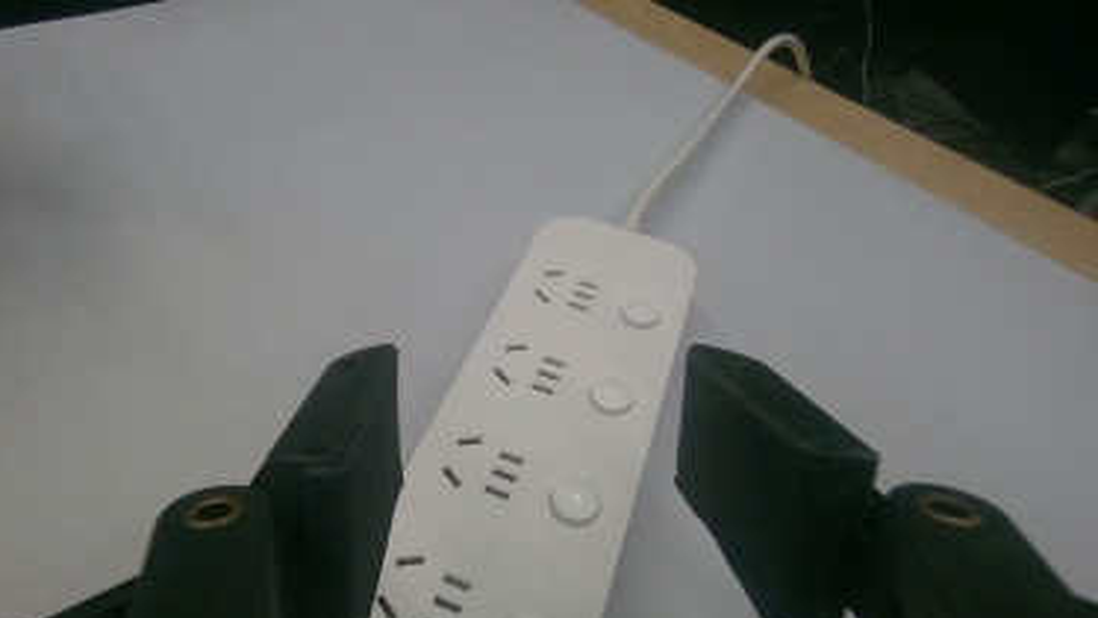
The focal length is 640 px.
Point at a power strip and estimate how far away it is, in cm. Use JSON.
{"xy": [522, 472], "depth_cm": 19.5}
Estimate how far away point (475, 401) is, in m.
0.211
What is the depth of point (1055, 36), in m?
1.403
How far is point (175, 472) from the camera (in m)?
0.223
